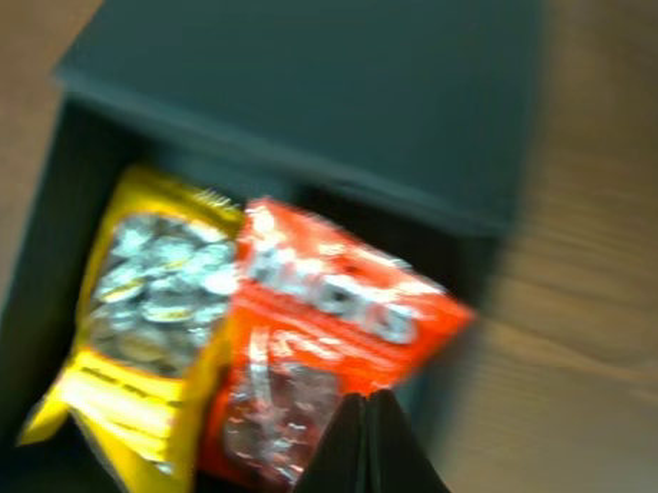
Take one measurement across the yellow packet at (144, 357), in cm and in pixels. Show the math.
Physical size ~ 14.2 cm
Endpoints: (106, 461), (208, 190)
Size in pixels = sqrt((208 - 106)**2 + (461 - 190)**2) = 290 px
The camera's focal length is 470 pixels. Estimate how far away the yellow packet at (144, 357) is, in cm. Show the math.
Distance from the camera = focal length * physical size / size in pixels = 470 * 14.2 / 290 = 23.0 cm
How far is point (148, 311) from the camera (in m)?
0.227
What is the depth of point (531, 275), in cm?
28.5
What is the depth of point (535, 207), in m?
0.283
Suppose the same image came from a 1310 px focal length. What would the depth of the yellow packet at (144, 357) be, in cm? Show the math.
Distance from the camera = focal length * physical size / size in pixels = 1310 * 14.2 / 290 = 64.1 cm
